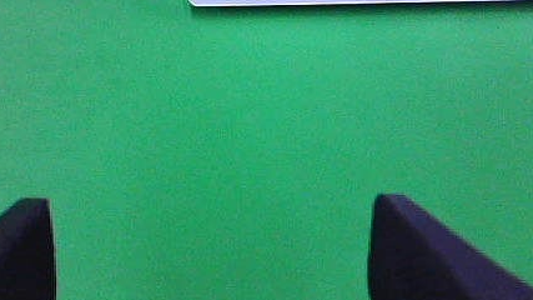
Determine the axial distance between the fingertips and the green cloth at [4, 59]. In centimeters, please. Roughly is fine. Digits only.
38
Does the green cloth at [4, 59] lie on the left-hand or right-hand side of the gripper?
left
